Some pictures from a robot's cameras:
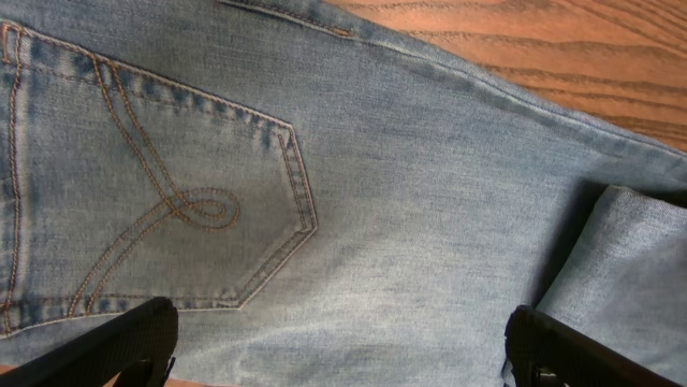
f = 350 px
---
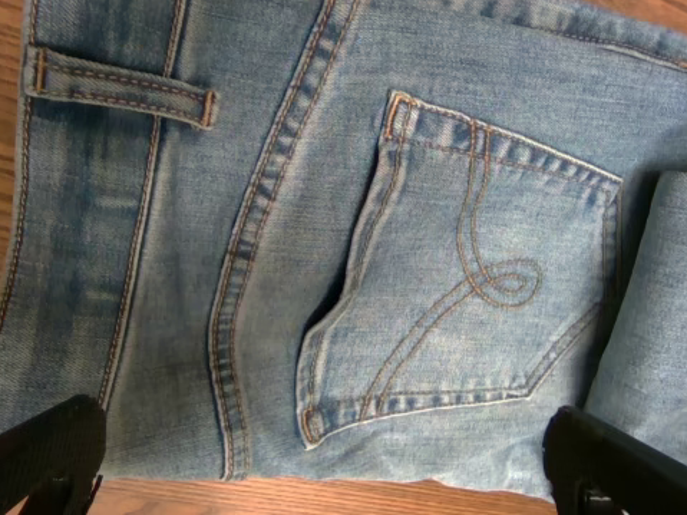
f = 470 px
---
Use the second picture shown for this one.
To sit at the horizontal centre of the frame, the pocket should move left.
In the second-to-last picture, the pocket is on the left.
